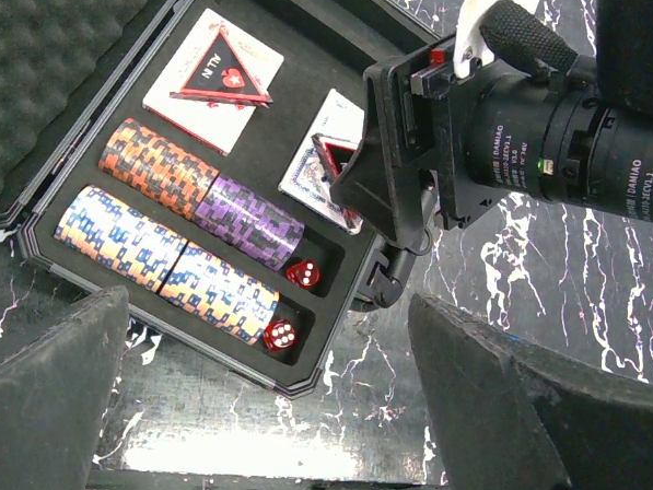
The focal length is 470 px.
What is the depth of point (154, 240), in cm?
28.2
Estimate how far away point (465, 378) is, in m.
0.11
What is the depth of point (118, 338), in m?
0.14
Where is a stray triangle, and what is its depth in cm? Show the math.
Location: (219, 82)
Endpoints: (198, 62), (262, 105)
Span in pixels = sqrt((262 - 198)^2 + (105 - 62)^2) = 77 px
Actual span ≈ 5.2 cm
Distance = focal length * actual span / span in pixels = 470 * 5.2 / 77 = 31.7 cm
